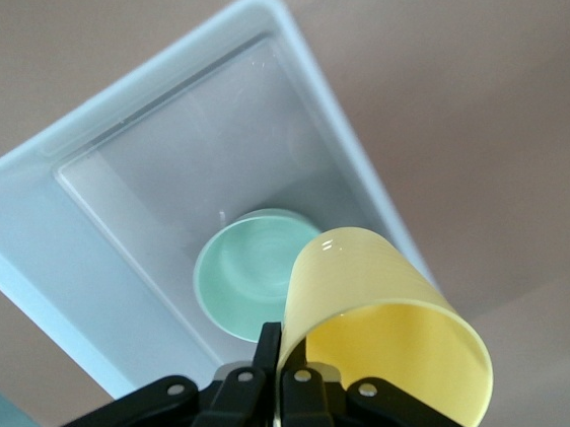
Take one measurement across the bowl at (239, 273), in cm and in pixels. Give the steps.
Physical span ≈ 11.6 cm
Edge pixels: (222, 328), (274, 209)
Span in pixels = √((274 - 222)² + (328 - 209)²) = 130 px
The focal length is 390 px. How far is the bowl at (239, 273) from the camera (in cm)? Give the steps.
Depth = focal length · physical span / span in pixels = 390 · 11.6 / 130 = 34.8 cm
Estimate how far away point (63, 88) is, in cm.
30.1
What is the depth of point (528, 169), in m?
0.338
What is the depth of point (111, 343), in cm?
34.7
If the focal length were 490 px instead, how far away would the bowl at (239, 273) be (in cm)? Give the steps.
Depth = focal length · physical span / span in pixels = 490 · 11.6 / 130 = 43.7 cm
